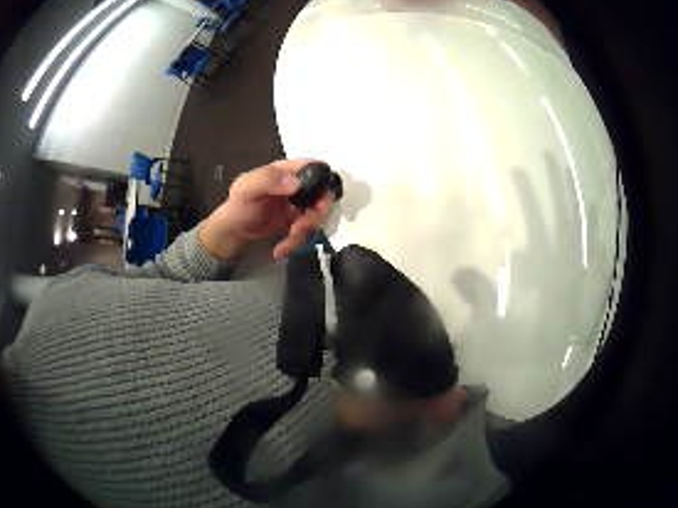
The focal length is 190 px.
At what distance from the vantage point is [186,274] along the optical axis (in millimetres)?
245

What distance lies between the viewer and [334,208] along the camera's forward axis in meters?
0.193

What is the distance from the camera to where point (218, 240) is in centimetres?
21.8

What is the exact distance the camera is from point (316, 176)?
0.148 m

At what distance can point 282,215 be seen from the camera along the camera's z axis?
0.684 feet
